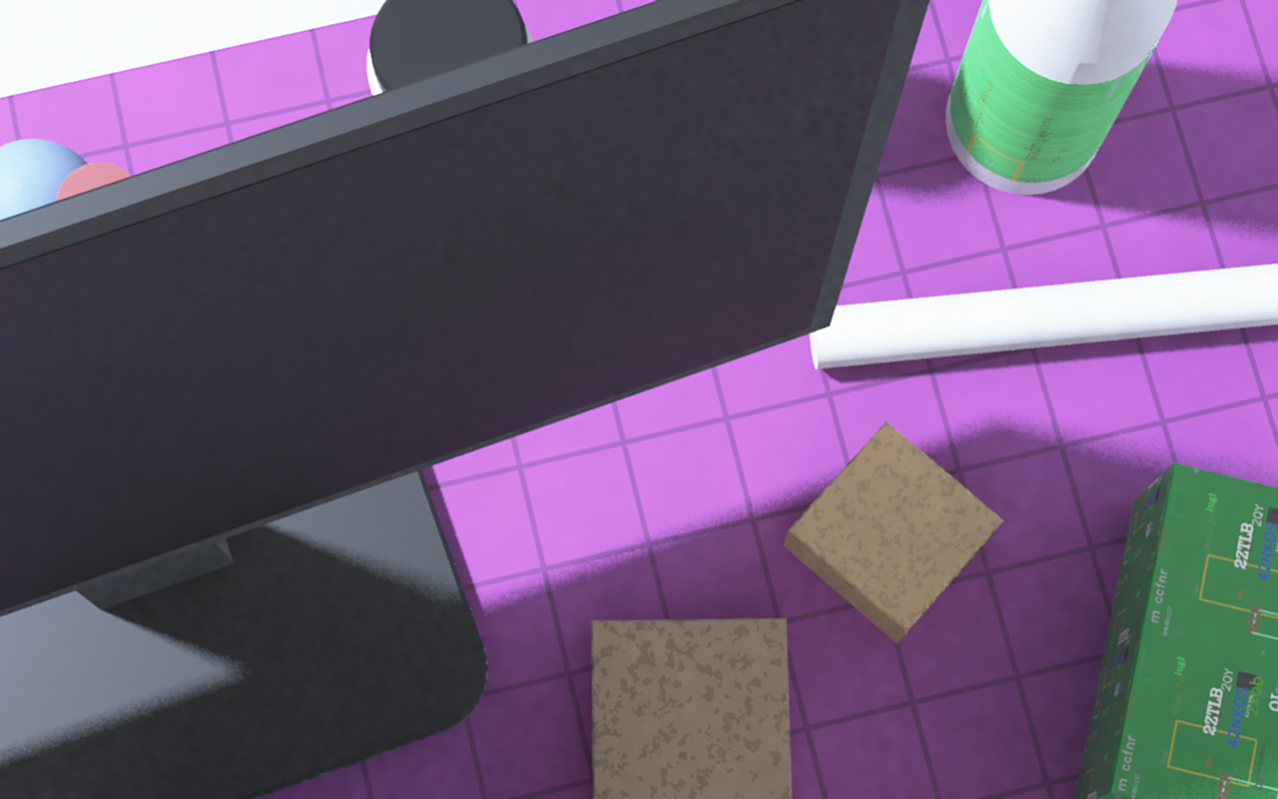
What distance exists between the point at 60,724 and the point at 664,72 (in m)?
0.469

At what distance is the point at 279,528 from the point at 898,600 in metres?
0.247

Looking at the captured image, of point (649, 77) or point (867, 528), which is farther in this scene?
point (867, 528)

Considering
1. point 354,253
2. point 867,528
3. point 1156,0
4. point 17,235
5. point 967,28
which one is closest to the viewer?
point 17,235

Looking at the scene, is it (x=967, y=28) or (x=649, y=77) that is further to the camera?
(x=967, y=28)

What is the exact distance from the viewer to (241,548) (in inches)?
37.37

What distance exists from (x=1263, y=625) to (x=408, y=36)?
0.382 metres

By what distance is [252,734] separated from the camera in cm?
93.1

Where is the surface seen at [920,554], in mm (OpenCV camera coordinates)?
(109, 60, 927)

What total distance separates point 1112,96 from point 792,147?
0.273 meters

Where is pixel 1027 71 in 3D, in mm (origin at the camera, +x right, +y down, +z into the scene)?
(144, -121, 884)

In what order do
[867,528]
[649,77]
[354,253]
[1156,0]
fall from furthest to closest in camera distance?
[867,528]
[1156,0]
[354,253]
[649,77]

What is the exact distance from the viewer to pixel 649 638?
0.929 meters

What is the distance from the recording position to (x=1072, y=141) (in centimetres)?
94.0

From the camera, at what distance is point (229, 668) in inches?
36.91

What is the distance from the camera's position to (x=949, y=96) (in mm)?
1010

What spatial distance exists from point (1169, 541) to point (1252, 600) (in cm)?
3.7

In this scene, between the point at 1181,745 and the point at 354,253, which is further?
the point at 1181,745

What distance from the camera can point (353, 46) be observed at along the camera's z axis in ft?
3.325

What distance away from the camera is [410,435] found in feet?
2.687

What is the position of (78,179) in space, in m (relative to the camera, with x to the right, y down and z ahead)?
(-0.205, -0.080, 0.871)

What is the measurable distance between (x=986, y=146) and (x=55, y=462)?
42.6 centimetres

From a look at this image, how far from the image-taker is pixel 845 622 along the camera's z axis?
954mm
